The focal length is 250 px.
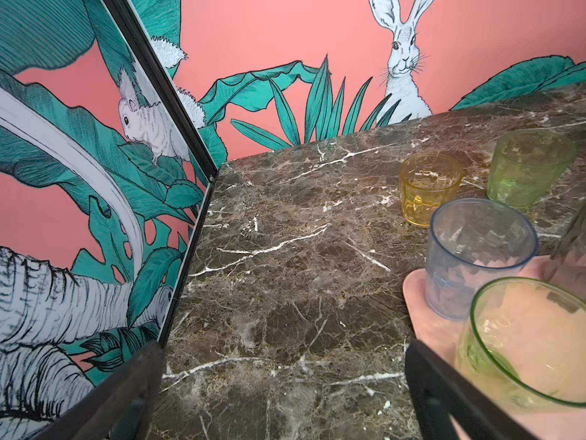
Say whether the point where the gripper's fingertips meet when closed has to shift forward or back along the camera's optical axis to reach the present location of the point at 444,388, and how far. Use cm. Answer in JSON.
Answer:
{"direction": "back", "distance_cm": 1.8}

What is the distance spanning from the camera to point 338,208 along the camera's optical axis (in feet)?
1.640

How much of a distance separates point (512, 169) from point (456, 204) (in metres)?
0.182

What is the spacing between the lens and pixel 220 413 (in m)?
0.327

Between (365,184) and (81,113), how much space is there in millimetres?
511

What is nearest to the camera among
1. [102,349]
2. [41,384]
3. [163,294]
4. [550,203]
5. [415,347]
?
[415,347]

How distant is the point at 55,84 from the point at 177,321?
1.247 ft

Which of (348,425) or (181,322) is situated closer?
(348,425)

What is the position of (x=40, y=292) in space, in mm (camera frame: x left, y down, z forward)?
(306, 82, 287)

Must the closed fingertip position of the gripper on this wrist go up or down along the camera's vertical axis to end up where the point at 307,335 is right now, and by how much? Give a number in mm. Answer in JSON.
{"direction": "down", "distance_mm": 107}

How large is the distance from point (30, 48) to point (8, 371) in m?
0.367

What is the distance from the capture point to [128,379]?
0.074 meters

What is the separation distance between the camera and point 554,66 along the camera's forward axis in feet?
1.839

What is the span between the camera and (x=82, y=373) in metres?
0.326

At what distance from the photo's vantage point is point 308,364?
0.341m

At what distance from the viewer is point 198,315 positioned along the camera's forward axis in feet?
1.385

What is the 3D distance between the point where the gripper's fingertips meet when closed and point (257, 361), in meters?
0.300

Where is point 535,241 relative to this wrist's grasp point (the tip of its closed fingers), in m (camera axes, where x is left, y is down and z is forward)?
(-0.216, -0.031, 0.132)

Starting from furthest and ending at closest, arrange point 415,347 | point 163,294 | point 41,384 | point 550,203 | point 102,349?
point 163,294 > point 550,203 > point 102,349 > point 41,384 > point 415,347

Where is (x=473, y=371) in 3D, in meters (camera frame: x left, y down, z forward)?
(-0.158, 0.124, 0.229)

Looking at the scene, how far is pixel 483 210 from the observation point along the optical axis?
26.7cm

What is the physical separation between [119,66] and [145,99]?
0.070m

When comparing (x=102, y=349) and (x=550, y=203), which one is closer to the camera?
(x=102, y=349)

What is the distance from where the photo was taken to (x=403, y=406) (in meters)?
0.294

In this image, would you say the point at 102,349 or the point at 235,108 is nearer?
the point at 102,349

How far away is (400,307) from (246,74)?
0.539 meters

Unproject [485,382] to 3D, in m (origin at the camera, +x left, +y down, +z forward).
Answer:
(-0.157, 0.124, 0.214)
